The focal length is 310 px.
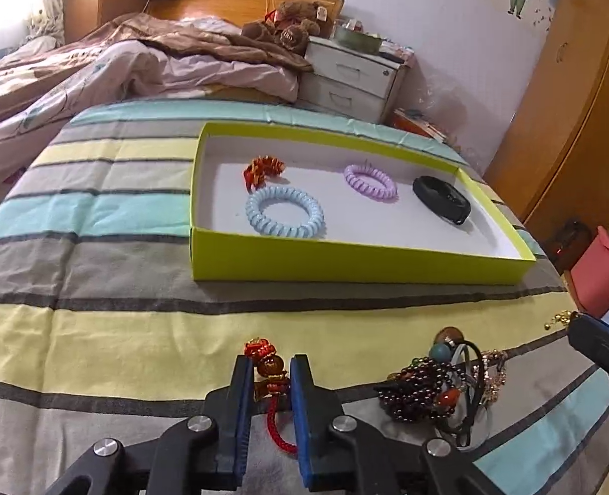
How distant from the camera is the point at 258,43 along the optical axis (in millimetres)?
1119

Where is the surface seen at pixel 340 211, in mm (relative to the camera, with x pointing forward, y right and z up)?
(235, 28, 27)

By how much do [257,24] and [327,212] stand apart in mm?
1368

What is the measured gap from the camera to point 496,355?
171 mm

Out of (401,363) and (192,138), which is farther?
(192,138)

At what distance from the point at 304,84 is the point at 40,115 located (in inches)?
43.08

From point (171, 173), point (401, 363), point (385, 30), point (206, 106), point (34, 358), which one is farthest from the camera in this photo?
point (385, 30)

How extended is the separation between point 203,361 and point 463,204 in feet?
0.932

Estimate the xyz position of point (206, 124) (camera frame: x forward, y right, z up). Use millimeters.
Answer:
(235, -79, 105)

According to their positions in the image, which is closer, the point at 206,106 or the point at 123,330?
the point at 123,330

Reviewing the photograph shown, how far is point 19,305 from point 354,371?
0.179 metres

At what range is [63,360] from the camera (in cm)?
10.0

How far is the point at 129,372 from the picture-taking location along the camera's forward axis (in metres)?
0.109

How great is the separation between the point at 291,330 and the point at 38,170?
0.258m

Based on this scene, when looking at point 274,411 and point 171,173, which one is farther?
point 171,173

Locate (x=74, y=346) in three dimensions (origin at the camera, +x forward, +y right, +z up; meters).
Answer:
(0.107, -0.105, -0.043)

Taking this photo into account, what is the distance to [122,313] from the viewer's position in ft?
0.418

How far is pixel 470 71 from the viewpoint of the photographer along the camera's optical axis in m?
1.255

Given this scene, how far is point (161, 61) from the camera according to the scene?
0.675 m

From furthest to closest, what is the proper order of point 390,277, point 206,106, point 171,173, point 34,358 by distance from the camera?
point 206,106 > point 171,173 > point 390,277 > point 34,358

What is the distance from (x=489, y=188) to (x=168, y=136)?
44.0cm

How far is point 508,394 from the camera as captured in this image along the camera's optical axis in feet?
0.499

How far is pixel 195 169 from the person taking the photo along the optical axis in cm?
18.0
